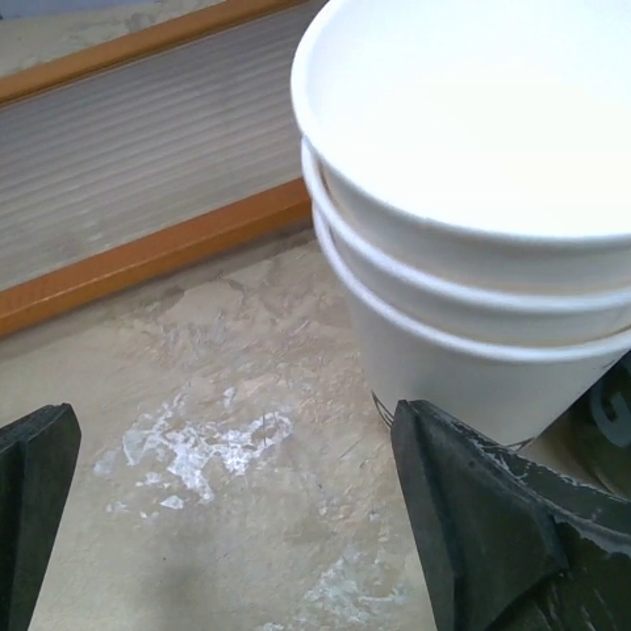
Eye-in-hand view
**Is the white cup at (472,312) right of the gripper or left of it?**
Right, judging by the image.

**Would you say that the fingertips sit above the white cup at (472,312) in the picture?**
No.

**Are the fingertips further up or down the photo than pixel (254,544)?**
The fingertips are further up in the photo.

